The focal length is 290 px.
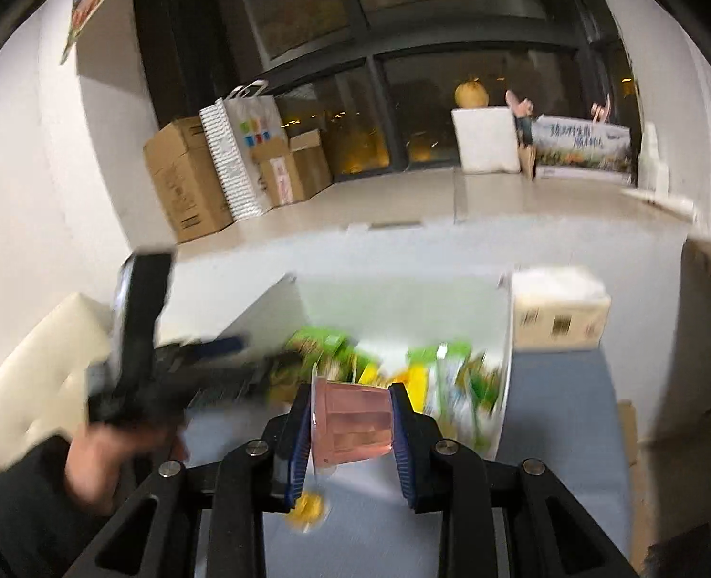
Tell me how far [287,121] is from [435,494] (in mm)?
1156

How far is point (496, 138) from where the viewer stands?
2.038ft

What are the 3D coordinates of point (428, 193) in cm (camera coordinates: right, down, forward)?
(15.3, -20.3, 58.6)

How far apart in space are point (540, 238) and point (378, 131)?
708 mm

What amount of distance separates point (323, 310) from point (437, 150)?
74.3 cm

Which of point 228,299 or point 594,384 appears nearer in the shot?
point 594,384

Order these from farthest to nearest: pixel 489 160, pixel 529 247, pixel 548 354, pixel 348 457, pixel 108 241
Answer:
1. pixel 108 241
2. pixel 489 160
3. pixel 529 247
4. pixel 548 354
5. pixel 348 457

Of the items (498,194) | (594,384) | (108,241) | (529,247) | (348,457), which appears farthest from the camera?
(108,241)

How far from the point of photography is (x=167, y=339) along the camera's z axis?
843 millimetres

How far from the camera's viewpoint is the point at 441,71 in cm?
71.3

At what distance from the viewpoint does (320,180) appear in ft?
3.033

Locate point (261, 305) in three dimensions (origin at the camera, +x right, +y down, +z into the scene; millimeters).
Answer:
(-119, 20, 358)

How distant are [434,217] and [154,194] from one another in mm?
913

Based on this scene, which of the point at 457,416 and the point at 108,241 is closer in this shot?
the point at 457,416

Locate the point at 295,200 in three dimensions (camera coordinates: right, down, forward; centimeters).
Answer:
(-17.9, -26.9, 84.5)

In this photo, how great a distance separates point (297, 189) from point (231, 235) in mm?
242

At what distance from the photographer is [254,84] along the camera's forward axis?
694 mm

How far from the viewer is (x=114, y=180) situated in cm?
64.8

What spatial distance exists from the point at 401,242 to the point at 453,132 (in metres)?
0.607

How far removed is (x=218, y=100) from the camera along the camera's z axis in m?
0.656

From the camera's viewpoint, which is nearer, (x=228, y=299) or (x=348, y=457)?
(x=348, y=457)

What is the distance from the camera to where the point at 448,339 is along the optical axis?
34.4cm

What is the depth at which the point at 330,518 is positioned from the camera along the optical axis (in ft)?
0.673
